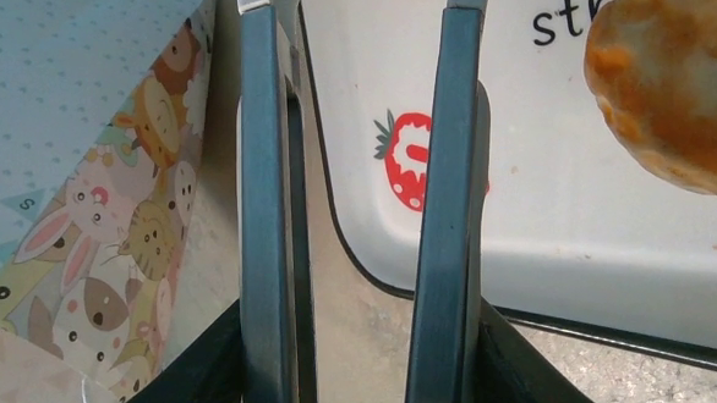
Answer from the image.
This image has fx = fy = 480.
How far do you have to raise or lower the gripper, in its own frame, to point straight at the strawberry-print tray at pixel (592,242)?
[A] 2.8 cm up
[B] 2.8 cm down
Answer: [B]
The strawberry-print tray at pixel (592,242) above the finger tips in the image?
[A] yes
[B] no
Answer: [A]
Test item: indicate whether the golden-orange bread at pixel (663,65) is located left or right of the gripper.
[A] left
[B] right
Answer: [B]
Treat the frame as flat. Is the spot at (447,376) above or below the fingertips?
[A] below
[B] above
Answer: [A]
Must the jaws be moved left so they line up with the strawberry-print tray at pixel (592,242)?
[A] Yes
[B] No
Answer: [B]
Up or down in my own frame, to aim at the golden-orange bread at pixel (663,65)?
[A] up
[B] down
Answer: [A]
